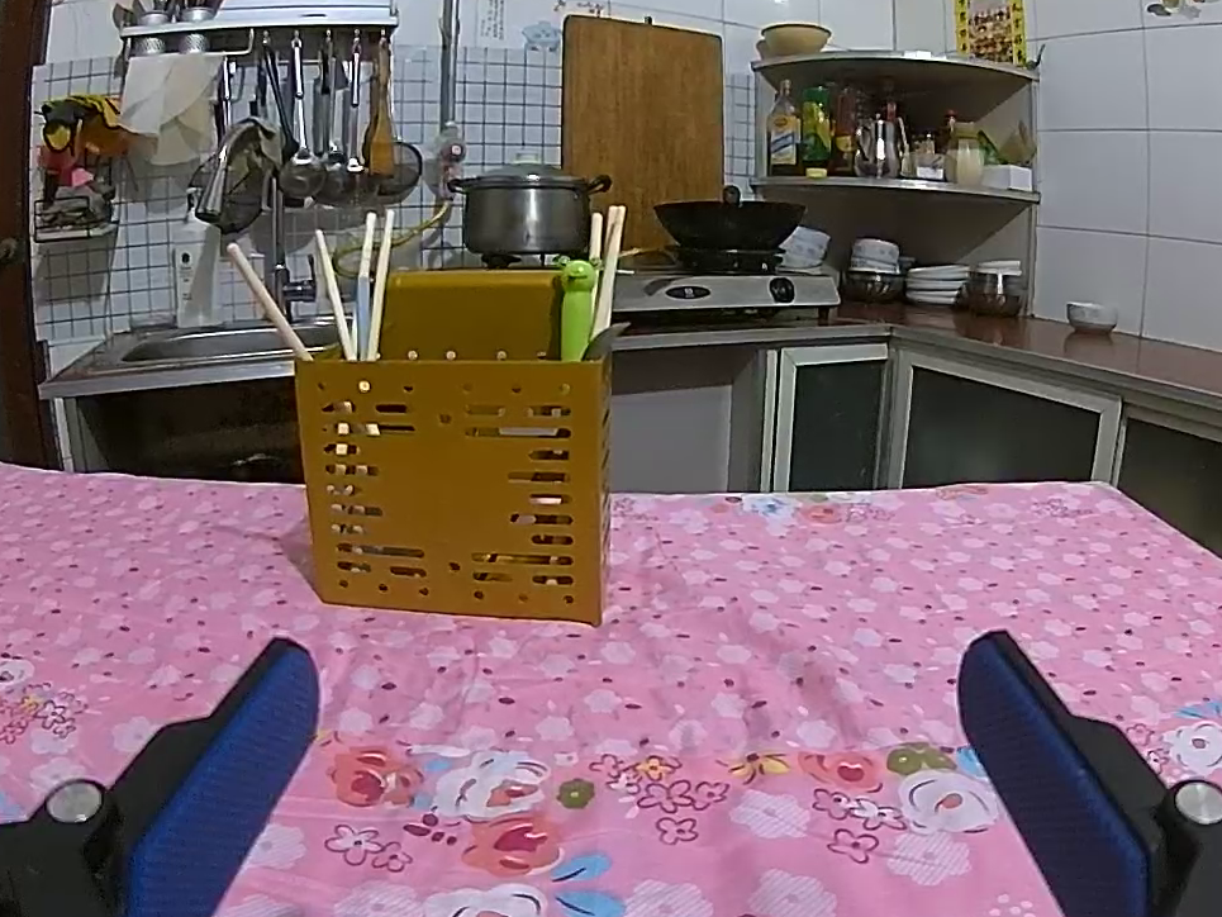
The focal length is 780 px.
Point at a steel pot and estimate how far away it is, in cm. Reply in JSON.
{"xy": [516, 209], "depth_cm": 135.9}
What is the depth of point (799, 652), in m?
0.339
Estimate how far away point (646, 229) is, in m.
1.836
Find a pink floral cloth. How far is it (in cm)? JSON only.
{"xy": [670, 912], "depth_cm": 19.3}
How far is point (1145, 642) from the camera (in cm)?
32.2
